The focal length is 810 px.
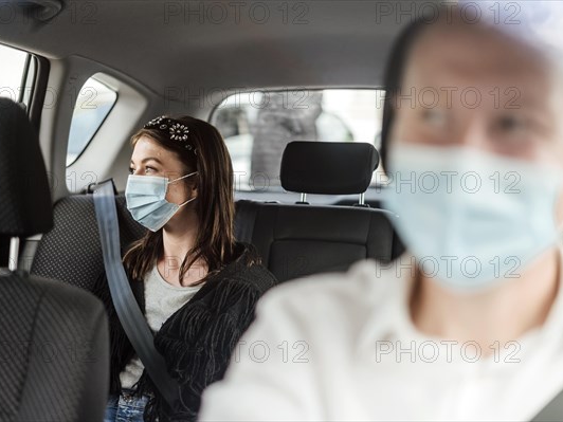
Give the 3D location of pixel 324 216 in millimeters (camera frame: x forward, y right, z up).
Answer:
(2014, 107, -13)

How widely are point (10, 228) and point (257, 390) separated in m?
0.64

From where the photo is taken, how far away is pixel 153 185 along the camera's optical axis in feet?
5.83

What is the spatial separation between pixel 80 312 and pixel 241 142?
1606mm

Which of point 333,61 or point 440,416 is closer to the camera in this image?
point 440,416

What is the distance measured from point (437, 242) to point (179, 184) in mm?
1131

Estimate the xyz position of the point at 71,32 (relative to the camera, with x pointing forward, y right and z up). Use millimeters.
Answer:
(2026, -530, 451)

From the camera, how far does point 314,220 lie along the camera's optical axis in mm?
2010

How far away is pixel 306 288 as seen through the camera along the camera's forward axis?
83 centimetres

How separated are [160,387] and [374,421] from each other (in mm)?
951

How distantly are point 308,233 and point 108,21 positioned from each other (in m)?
0.75

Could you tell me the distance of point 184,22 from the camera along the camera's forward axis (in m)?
2.21

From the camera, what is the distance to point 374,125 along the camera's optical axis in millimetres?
1224

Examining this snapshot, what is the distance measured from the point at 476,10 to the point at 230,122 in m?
2.19

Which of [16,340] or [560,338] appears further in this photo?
[16,340]

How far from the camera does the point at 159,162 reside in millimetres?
1801

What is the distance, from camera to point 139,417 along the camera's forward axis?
167 cm

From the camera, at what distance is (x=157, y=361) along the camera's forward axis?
5.51 feet

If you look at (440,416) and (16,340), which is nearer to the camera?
(440,416)

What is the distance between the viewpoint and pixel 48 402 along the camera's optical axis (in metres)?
1.25

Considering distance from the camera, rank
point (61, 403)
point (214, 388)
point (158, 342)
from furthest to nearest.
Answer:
point (158, 342) → point (61, 403) → point (214, 388)

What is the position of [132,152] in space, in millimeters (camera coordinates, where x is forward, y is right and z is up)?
(1893, -350, 137)

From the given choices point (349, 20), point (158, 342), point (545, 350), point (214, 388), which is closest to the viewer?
point (545, 350)
